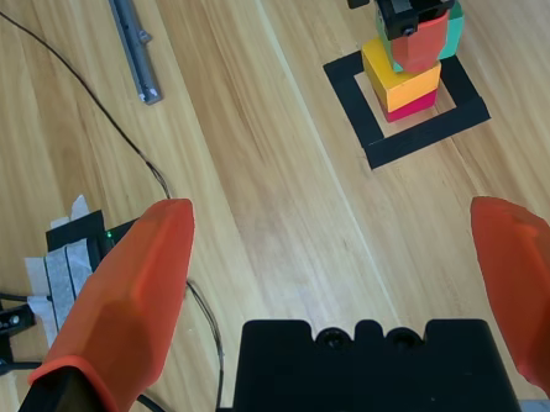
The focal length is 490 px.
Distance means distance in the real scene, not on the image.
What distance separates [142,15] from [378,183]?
10.93 inches

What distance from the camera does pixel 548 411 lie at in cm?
7.1

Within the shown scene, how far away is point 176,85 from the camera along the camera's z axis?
1.445 feet

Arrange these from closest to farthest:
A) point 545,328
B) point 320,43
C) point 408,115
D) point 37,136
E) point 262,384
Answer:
point 262,384 → point 545,328 → point 408,115 → point 320,43 → point 37,136

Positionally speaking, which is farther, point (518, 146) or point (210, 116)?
point (210, 116)

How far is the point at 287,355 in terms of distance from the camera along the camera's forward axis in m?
0.077

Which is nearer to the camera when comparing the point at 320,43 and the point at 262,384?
the point at 262,384

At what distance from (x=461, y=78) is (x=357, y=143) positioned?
99mm

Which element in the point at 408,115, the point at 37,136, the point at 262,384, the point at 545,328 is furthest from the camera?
the point at 37,136

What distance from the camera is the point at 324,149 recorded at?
39.5 centimetres

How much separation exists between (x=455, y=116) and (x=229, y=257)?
0.702 feet

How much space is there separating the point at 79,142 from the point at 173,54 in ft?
0.385

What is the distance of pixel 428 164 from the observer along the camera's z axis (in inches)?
14.63

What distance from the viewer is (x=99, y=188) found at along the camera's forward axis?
440 millimetres

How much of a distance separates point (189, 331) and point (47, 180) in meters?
0.194

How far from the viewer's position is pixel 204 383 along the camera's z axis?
1.266 feet

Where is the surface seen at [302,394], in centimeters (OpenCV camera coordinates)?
(0.4, 2.7, 7.1)

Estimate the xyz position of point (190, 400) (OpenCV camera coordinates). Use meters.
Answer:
(-0.064, 0.151, 0.386)

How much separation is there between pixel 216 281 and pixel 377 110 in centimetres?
19.1

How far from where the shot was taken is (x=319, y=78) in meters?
0.407

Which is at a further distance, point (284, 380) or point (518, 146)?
point (518, 146)

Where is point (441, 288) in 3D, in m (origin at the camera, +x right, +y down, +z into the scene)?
(0.124, 0.061, 0.353)

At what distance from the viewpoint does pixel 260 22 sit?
0.431m
